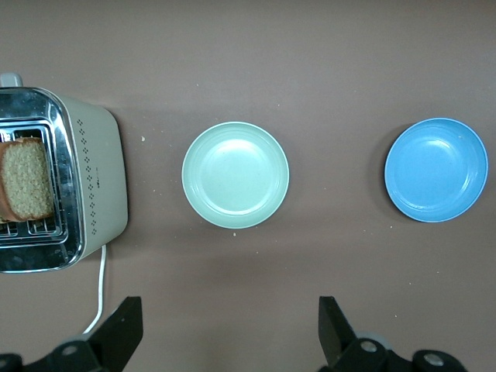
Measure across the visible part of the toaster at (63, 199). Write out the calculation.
Real span ≈ 23.5 cm
Edge pixels: (63, 96), (63, 267)
Span in pixels = 267 - 96 = 171 px
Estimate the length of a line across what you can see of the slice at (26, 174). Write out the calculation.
Real span ≈ 10.5 cm
Edge pixels: (26, 138), (26, 220)
Span in pixels = 220 - 138 = 82 px
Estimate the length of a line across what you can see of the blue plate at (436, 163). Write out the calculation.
Real span ≈ 19.6 cm
Edge pixels: (436, 118), (436, 222)
Span in pixels = 222 - 118 = 104 px
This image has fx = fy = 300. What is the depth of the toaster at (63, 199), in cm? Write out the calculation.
Distance from the camera = focal length · real span / span in pixels = 300 · 23.5 / 171 = 41.2 cm
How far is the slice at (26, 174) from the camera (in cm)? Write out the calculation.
Distance from the camera = focal length · real span / span in pixels = 300 · 10.5 / 82 = 38.4 cm
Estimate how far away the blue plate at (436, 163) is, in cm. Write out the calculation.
Distance from the camera = focal length · real span / span in pixels = 300 · 19.6 / 104 = 56.5 cm
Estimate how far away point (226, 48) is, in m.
0.548
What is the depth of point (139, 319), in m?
0.147
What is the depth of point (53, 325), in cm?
60.7
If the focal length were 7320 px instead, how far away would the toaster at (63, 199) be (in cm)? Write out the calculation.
Distance from the camera = focal length · real span / span in pixels = 7320 · 23.5 / 171 = 1006.0 cm
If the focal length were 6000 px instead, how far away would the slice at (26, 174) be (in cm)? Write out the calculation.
Distance from the camera = focal length · real span / span in pixels = 6000 · 10.5 / 82 = 768.3 cm
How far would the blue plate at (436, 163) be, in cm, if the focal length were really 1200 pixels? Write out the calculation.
Distance from the camera = focal length · real span / span in pixels = 1200 · 19.6 / 104 = 226.2 cm
